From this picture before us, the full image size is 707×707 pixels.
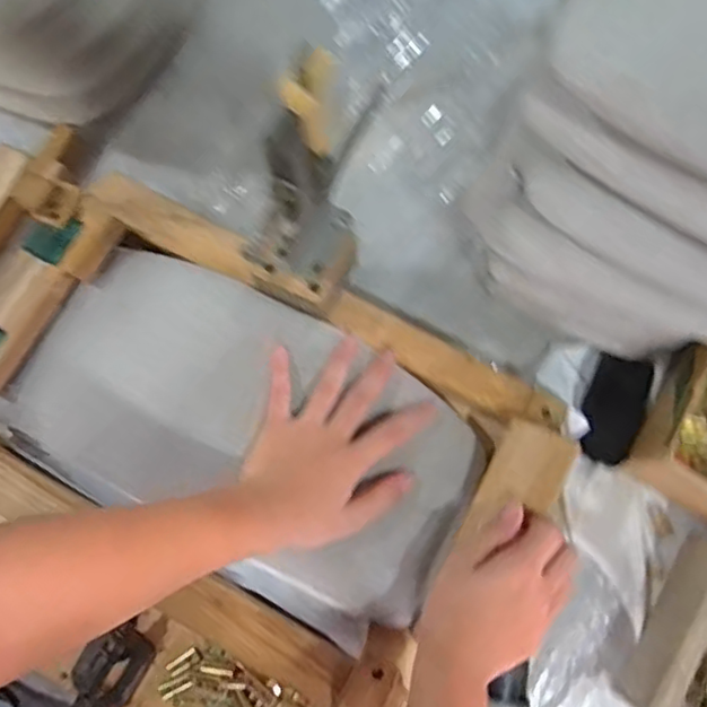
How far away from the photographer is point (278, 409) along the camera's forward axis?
0.573 m

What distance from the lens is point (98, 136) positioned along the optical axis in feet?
2.391

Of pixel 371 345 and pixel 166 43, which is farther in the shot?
pixel 166 43

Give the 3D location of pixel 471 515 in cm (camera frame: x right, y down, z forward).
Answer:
(9.7, 13.4, 56.7)

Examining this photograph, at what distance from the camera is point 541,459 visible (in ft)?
1.810

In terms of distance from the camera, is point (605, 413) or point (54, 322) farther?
point (605, 413)

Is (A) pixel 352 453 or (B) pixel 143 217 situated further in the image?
(B) pixel 143 217

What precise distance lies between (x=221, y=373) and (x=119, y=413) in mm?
101

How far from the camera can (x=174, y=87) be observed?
29.00 inches

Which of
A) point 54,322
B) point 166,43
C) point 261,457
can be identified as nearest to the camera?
point 261,457

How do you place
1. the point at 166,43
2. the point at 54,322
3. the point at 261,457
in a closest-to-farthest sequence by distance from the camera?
1. the point at 261,457
2. the point at 54,322
3. the point at 166,43

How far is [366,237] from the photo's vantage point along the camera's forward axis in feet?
2.350

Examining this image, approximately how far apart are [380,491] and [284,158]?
281mm

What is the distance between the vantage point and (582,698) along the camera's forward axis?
1.986 ft

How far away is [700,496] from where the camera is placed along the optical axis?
579mm

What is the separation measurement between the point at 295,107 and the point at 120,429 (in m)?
0.341

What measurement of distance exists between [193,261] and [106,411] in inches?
6.17

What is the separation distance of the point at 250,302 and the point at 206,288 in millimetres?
43

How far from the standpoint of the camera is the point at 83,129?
0.716m

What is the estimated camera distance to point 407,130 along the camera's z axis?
72.8 cm

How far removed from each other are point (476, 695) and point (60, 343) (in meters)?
0.450

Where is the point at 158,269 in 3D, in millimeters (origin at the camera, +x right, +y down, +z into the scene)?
(-177, -76, 625)

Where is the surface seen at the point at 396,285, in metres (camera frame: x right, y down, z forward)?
(0.045, -0.070, 0.711)
